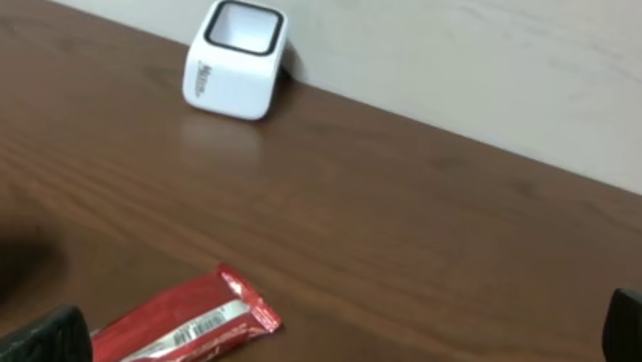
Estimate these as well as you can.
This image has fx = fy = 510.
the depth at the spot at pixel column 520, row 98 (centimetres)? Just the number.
57.2
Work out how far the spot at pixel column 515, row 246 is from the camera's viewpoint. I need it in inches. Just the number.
17.0
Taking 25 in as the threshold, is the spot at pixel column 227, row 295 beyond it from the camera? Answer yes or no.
No
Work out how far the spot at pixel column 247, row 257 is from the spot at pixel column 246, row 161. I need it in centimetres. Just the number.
12.2
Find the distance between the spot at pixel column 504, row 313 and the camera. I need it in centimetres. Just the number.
35.9
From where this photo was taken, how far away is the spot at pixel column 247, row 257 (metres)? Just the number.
0.353
